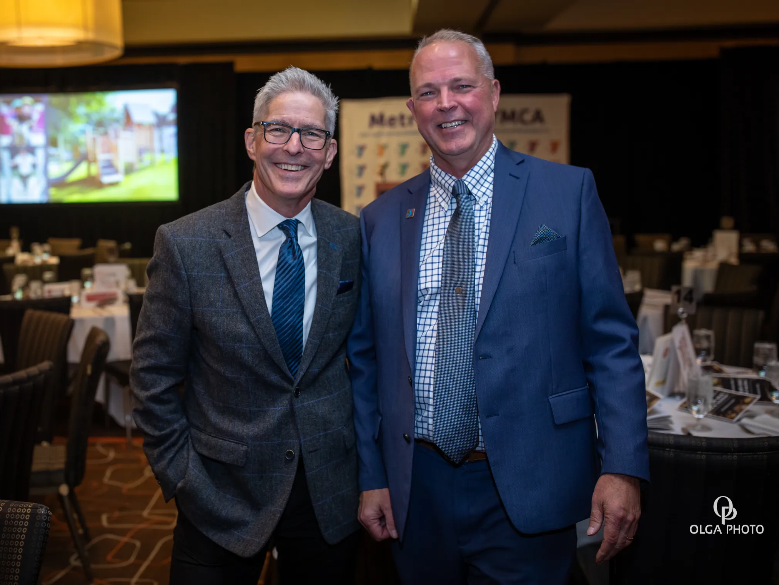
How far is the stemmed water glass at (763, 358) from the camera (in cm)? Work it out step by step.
Edge pixels: (763, 341), (763, 375)
Physical size ≈ 13.8 cm
Apparent size = 375 - 341 = 34 px
Focal length ≈ 720 px
Distance from the camera = focal length × physical size / apparent size = 720 × 13.8 / 34 = 292.2 cm
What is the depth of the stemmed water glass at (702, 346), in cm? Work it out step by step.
Edge pixels: (703, 328), (703, 364)
Physical size ≈ 14.8 cm
Apparent size = 364 - 328 = 36 px
Distance from the camera = focal length × physical size / apparent size = 720 × 14.8 / 36 = 296.0 cm
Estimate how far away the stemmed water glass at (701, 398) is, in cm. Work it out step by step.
Edge pixels: (700, 373), (698, 431)
Physical size ≈ 19.0 cm
Apparent size = √((700 - 698)² + (431 - 373)²) = 58 px
Distance from the camera = focal length × physical size / apparent size = 720 × 19.0 / 58 = 235.9 cm
